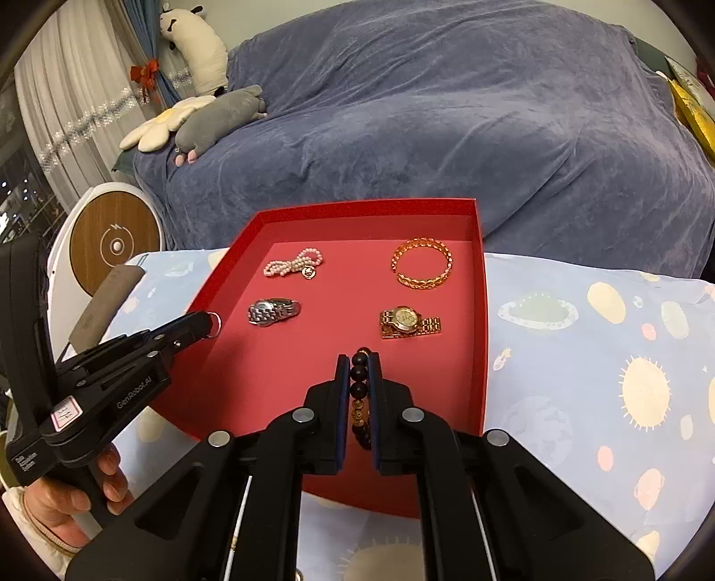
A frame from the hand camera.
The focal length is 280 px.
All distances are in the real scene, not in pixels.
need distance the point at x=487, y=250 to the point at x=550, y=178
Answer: Around 24.9 centimeters
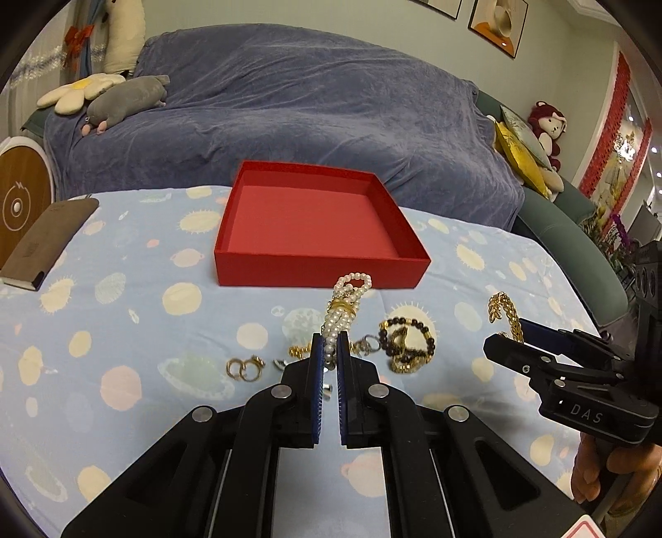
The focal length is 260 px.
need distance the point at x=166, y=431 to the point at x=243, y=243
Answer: Around 23.9 centimeters
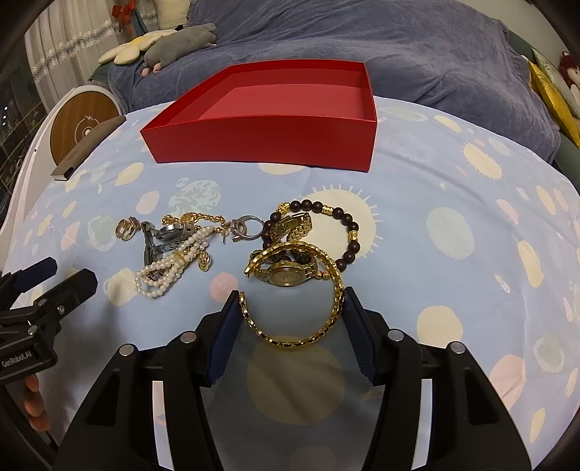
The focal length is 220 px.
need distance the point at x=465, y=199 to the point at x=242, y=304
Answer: Around 20.6 centimeters
